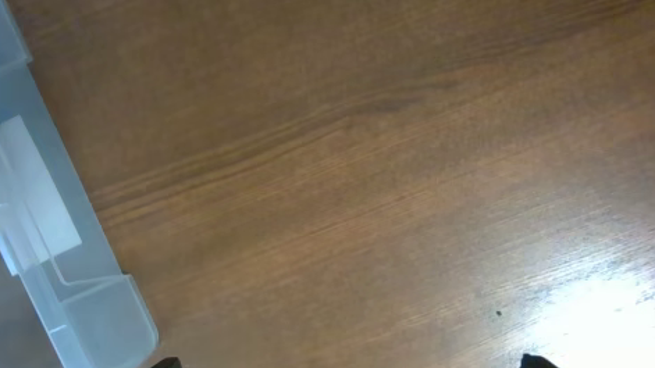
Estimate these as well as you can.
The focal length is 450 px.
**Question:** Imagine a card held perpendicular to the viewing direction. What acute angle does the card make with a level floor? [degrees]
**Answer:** 3 degrees.

